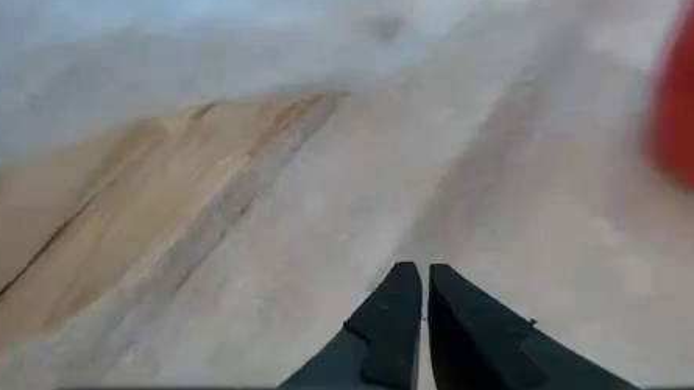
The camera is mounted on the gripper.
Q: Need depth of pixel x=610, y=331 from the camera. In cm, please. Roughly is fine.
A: About 20 cm.
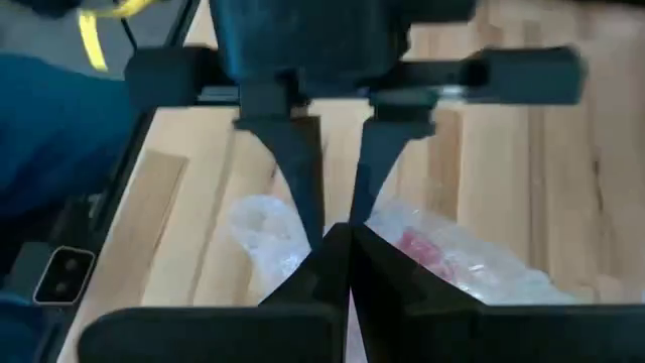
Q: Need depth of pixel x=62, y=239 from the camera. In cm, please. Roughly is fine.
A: About 26 cm.
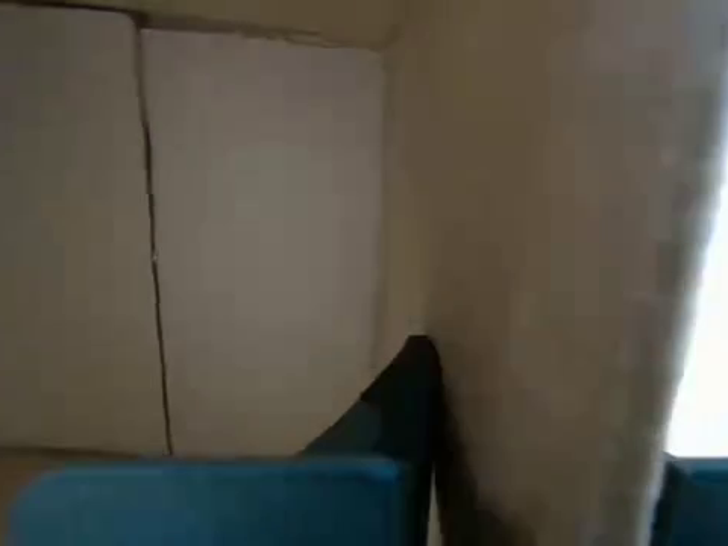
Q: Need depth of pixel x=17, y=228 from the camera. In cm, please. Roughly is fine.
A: About 22 cm.
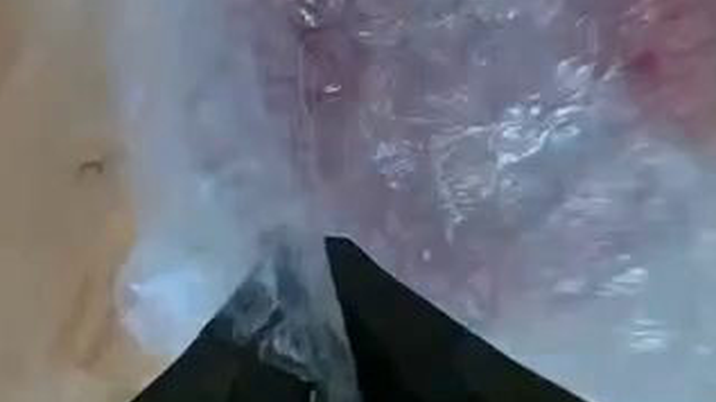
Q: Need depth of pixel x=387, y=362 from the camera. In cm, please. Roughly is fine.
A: About 7 cm.
